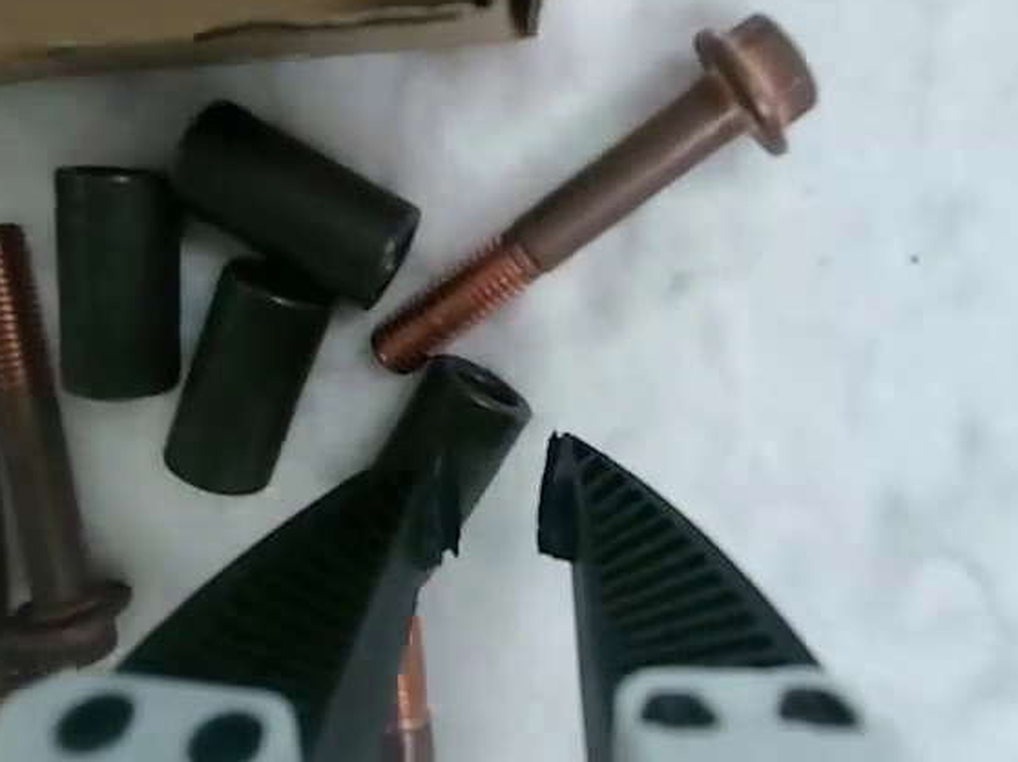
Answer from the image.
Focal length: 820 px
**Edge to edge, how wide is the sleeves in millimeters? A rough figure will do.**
17 mm

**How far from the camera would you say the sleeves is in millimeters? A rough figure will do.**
121 mm

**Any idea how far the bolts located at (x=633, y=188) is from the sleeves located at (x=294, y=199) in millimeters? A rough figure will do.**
50 mm

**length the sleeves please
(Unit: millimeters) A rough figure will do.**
36 mm

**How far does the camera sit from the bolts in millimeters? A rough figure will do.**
123 mm

